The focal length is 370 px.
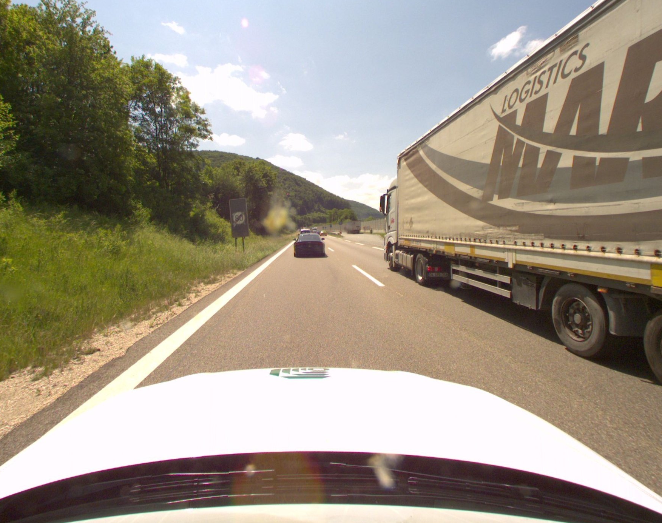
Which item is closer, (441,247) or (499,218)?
(499,218)

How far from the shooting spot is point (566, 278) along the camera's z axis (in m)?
4.98

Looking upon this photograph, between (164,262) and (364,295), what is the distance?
879 cm

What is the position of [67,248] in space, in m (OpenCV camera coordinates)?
(-8.38, -0.40, 10.85)

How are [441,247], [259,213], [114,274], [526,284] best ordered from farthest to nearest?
[259,213], [114,274], [441,247], [526,284]

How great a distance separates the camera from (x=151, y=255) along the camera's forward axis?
14.2 m

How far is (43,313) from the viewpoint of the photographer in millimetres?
6211

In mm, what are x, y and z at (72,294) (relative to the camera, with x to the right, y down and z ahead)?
(-5828, 748, 7797)

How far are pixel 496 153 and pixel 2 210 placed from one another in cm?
1506

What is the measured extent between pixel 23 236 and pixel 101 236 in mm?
2674

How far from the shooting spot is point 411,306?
7472 millimetres

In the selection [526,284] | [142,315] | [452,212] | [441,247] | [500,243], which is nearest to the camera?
[526,284]

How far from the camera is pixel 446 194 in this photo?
8.39 m

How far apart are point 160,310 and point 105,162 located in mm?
14410

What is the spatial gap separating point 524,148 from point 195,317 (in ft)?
19.5

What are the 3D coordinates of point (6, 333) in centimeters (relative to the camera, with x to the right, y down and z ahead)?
(-475, 104, 501)

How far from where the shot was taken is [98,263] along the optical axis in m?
10.9

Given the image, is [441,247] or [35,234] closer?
[441,247]

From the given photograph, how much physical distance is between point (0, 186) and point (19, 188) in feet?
2.34

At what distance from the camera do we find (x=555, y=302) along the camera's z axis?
5.26m

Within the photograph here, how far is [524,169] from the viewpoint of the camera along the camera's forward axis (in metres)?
5.55

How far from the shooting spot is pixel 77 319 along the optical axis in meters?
6.31

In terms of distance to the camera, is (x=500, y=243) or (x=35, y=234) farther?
(x=35, y=234)
